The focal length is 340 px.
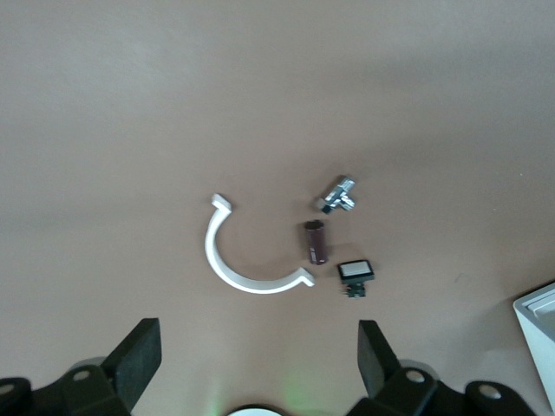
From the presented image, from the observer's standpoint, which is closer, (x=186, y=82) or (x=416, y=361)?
(x=186, y=82)

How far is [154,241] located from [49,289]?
19.9 centimetres

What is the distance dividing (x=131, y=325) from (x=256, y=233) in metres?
0.276

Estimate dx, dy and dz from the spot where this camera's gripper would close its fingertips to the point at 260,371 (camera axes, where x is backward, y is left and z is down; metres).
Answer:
(-0.453, 0.026, 0.232)

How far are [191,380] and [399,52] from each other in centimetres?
63.2

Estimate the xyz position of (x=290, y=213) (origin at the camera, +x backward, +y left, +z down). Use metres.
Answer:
(-0.491, -0.016, 0.003)

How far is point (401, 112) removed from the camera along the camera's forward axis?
43.8 cm

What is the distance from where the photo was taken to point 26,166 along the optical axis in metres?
0.450

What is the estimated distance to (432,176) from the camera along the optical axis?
0.476 m

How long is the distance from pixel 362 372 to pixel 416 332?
1.696 ft

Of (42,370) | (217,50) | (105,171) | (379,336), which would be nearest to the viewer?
(379,336)

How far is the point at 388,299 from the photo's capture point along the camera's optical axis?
56.1 centimetres

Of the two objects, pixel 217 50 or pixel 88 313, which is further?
pixel 88 313

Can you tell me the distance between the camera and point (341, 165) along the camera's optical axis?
18.28 inches

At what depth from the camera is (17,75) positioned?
0.405 m

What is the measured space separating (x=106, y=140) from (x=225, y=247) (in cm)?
21.9

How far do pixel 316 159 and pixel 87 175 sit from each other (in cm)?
31.4

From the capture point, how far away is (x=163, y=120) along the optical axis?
0.432 metres

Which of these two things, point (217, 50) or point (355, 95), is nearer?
point (217, 50)

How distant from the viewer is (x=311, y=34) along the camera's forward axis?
0.398 metres

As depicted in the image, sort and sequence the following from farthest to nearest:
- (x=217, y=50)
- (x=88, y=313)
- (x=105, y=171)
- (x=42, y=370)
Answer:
(x=42, y=370) > (x=88, y=313) > (x=105, y=171) > (x=217, y=50)

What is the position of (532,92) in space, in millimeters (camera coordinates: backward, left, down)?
(-434, -328, -156)

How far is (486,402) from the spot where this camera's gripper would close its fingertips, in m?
0.099

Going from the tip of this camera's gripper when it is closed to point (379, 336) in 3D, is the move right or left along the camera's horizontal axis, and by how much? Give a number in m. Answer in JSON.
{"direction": "right", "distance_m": 0.050}

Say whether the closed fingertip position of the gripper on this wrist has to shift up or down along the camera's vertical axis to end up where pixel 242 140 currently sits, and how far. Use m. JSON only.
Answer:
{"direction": "up", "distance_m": 0.156}

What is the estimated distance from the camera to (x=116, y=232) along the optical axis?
494 mm

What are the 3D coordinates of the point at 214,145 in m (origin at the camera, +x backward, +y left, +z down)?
(-0.447, 0.087, -0.089)
